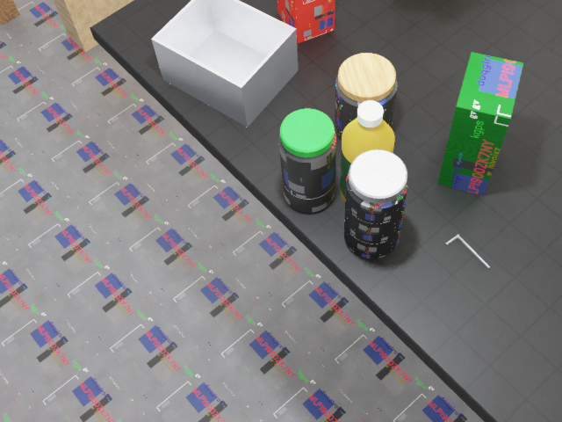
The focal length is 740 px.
[request] How far off is the jar located at x=363, y=86 from whoever took this picture?
A. 0.611 metres
B. 0.387 metres
C. 0.965 metres
[reply] C.
[request] Judge whether the spot at x=363, y=172 lies more than 0.7 metres away from the camera.
A. No
B. Yes
[reply] B.
[request] Measure how far the jar located at x=363, y=86 and the box located at x=479, y=122 are from each other.
A. 0.262 metres
B. 0.164 metres
[reply] B.
